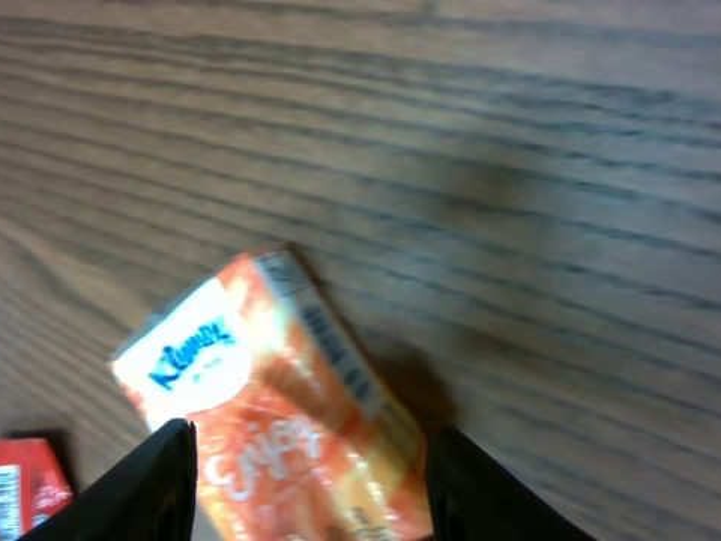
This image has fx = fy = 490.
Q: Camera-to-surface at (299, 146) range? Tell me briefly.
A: 13.1 cm, roughly.
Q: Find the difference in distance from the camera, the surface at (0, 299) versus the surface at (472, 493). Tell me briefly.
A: 9.0 cm behind.
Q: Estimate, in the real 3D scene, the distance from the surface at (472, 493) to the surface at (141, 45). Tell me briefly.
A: Just about 14.6 cm.
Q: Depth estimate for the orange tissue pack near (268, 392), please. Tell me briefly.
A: Looks like 11.1 cm.
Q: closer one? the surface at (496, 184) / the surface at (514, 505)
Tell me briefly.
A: The surface at (514, 505).
